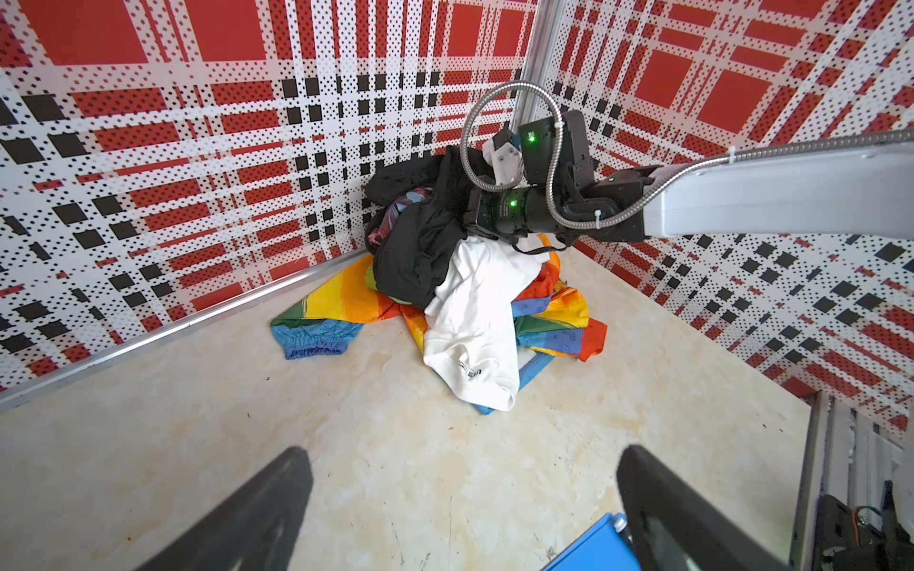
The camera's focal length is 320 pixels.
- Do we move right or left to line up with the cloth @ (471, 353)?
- Right
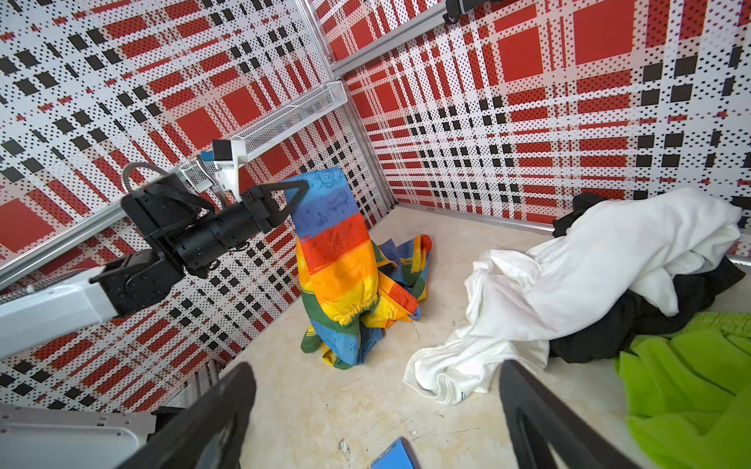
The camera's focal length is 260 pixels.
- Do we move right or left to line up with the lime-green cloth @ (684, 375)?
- Right
